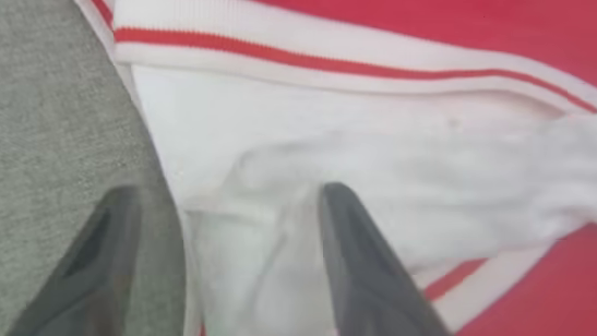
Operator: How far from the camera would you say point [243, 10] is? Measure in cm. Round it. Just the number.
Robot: 14
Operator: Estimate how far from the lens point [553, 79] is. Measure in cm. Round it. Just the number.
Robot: 16
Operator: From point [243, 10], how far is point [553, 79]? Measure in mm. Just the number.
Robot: 91
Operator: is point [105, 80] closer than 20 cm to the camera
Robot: yes
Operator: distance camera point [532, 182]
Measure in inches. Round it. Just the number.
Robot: 6
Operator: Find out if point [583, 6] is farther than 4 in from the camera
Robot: yes
